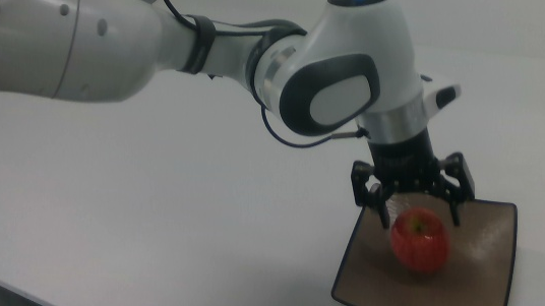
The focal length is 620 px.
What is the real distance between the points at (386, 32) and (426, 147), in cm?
17.3
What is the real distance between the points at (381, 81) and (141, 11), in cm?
26.7
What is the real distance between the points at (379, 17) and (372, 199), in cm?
28.8
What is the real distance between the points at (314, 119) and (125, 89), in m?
0.19
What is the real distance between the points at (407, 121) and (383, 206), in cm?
17.9
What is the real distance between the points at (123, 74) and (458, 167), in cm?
42.2
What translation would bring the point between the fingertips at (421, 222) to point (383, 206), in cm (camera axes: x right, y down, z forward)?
-5.0, -2.0, 0.0
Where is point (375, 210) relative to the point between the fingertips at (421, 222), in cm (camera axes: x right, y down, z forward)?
-6.1, -1.5, -0.2
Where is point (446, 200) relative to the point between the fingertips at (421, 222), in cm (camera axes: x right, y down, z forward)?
2.2, -3.9, -4.7
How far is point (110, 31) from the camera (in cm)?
51.6
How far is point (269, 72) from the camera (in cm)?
65.4
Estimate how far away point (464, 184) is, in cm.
75.4
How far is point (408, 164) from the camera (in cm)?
72.7
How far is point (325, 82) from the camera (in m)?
0.62
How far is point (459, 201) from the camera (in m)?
0.78
